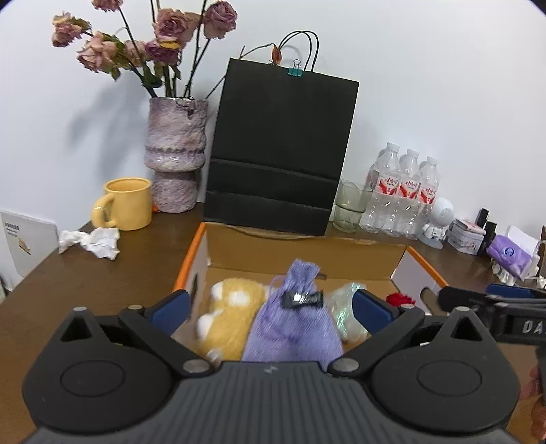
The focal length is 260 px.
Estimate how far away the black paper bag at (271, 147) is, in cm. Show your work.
True size ≈ 25.2 cm
Edges: (212, 137), (343, 161)
Size in pixels = √((343 - 212)² + (161 - 137)²) = 133 px
Depth = focal length · true size / size in pixels = 260 · 25.2 / 133 = 49.3 cm
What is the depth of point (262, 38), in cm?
45.7
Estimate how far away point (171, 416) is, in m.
0.040
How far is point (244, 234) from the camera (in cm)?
35.0
